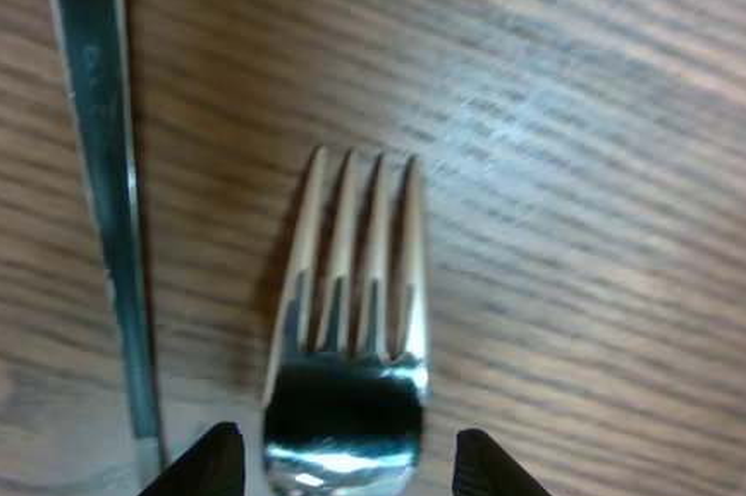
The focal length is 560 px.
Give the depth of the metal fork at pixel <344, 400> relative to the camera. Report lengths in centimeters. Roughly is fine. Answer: Looks like 10 centimetres.
